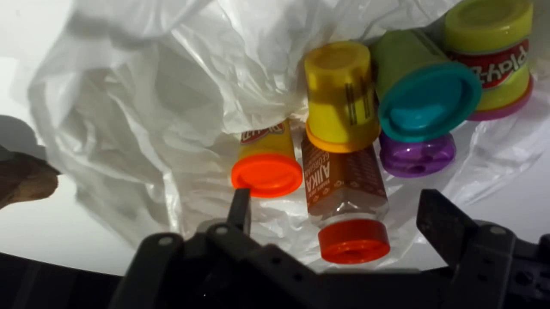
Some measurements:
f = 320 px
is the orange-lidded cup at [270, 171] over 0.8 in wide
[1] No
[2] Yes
[2] Yes
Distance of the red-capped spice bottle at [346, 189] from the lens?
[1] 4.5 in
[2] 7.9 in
[2] 7.9 in
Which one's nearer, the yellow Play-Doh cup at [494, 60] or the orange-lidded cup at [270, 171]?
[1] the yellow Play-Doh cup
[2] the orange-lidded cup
[1] the yellow Play-Doh cup
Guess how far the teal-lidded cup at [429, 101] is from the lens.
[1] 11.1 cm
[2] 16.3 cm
[2] 16.3 cm
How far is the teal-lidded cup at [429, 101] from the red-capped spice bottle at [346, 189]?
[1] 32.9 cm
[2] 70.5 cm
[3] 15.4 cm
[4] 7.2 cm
[4] 7.2 cm
